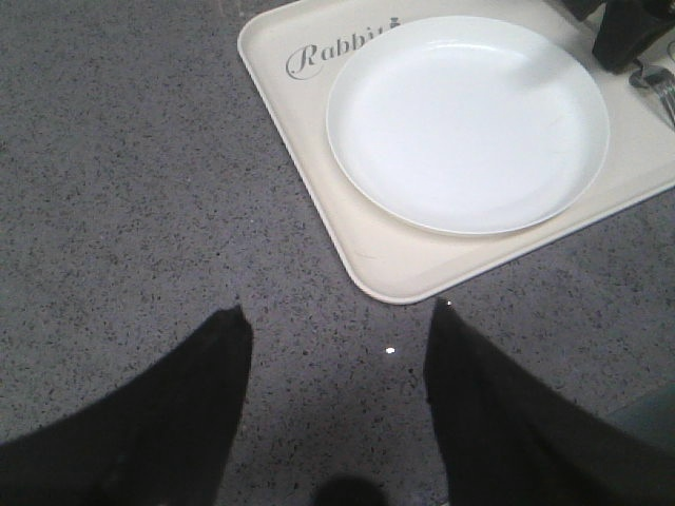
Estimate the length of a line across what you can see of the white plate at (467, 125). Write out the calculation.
Actual size ≈ 18.4 cm
Opposite edges: (327, 124), (608, 124)
Size in pixels = 608 - 327 = 281 px
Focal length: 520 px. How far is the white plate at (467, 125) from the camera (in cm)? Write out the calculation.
Distance from the camera = focal length · actual size / size in pixels = 520 · 18.4 / 281 = 34.0 cm
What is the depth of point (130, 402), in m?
0.077
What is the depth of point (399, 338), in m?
0.295
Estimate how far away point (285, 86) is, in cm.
39.1
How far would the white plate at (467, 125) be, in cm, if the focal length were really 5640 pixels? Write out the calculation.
Distance from the camera = focal length · actual size / size in pixels = 5640 · 18.4 / 281 = 369.3 cm
